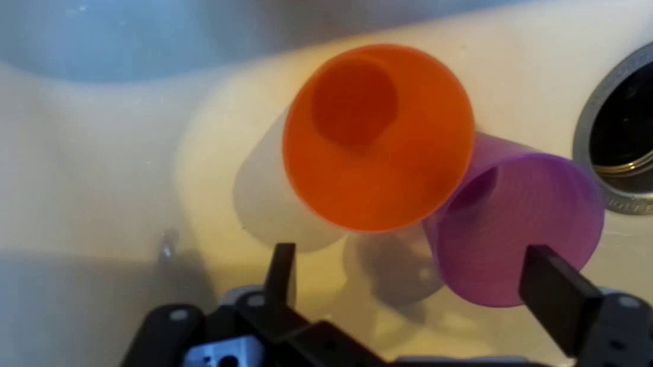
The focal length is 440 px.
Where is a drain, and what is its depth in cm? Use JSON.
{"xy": [644, 121], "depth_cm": 24.4}
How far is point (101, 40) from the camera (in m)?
0.219
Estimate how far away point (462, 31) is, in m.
0.221
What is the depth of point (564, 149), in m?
0.248
